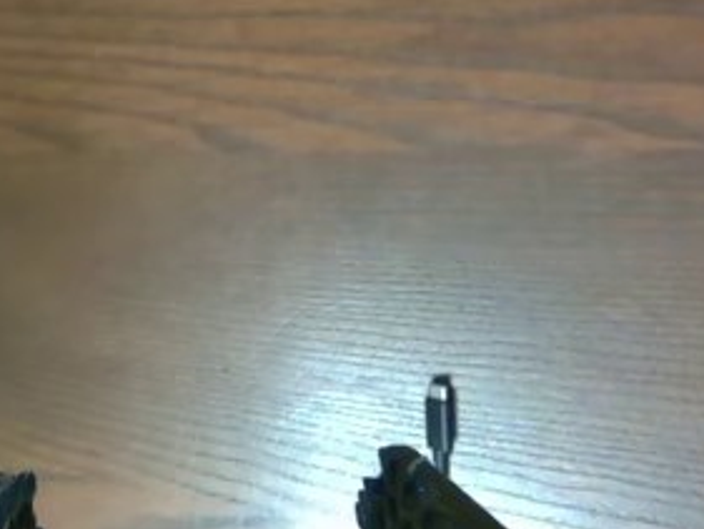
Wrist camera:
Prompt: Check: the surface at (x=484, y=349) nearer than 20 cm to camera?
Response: nope

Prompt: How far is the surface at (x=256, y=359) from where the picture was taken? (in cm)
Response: Depth: 39.9 cm.

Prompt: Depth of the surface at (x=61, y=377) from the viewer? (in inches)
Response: 16.9 in or so.

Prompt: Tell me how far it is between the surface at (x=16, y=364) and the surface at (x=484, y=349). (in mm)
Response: Estimated: 253 mm.

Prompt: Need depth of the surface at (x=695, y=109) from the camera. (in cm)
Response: 33.8 cm from the camera.

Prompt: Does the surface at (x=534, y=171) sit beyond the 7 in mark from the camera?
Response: yep

